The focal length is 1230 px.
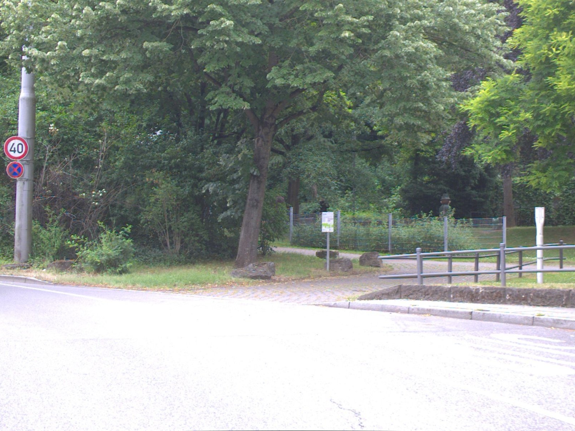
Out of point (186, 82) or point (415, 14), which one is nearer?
point (415, 14)

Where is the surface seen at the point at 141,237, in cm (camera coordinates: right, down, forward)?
(-411, 62, 3456)

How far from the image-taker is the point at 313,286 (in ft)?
85.4

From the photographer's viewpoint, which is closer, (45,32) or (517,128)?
(517,128)

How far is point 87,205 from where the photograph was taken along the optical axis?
37.2 metres

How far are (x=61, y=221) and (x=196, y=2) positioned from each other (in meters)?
12.7

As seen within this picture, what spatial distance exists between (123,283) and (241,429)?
17.1 meters

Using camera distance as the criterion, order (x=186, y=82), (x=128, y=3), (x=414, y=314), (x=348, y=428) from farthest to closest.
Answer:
1. (x=186, y=82)
2. (x=128, y=3)
3. (x=414, y=314)
4. (x=348, y=428)

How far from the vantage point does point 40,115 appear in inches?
1199

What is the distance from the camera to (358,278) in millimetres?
29285

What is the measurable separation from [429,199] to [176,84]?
30.5 metres

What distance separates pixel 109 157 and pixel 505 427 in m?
26.1

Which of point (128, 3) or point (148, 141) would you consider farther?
point (148, 141)

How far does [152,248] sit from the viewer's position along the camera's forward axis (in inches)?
1306

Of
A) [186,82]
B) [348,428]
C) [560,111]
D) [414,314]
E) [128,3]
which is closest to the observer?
[348,428]

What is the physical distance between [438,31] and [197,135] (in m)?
8.73

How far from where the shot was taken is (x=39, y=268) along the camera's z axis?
29862 millimetres

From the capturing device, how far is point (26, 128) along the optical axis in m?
33.3

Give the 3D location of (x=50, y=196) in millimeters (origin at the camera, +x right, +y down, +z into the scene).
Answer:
(-6229, -503, 32285)

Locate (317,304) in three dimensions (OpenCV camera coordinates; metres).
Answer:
(0.51, 1.50, 20.74)

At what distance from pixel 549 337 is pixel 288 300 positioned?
749cm

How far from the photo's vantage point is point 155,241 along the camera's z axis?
34.2 metres

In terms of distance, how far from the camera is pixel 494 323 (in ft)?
56.5
